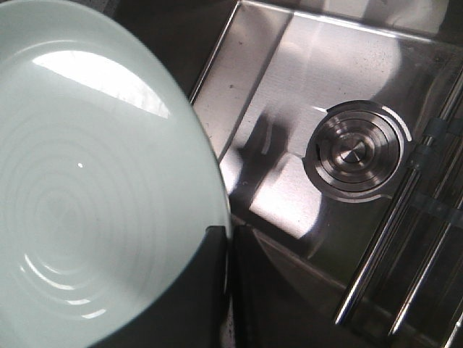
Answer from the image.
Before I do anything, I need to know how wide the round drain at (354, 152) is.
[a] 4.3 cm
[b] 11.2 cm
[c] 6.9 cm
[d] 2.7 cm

b

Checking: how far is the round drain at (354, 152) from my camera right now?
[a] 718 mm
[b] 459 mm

b

